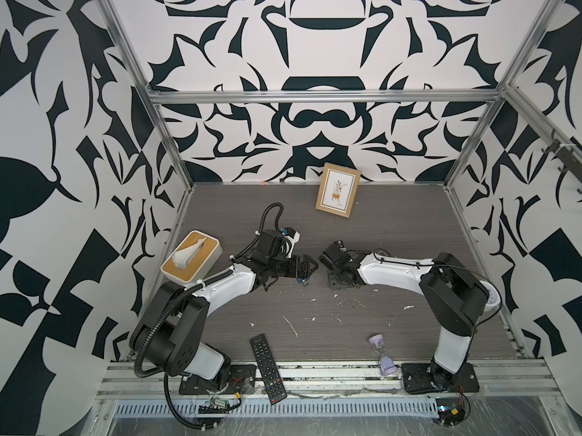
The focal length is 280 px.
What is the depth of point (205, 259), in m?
0.93
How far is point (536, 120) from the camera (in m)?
0.79
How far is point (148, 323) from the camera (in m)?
0.45
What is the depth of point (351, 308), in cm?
88.9
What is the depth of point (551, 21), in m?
0.77
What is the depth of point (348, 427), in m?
0.69
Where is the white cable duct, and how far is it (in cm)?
(152, 408), 71.4 cm
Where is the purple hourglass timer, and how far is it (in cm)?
(388, 366), 75.1 cm
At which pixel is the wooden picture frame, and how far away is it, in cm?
(337, 188), 109.7 cm
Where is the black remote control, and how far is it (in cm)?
(276, 389), 73.0 cm
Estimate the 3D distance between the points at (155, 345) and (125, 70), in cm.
84.7
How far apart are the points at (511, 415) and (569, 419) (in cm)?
15.2
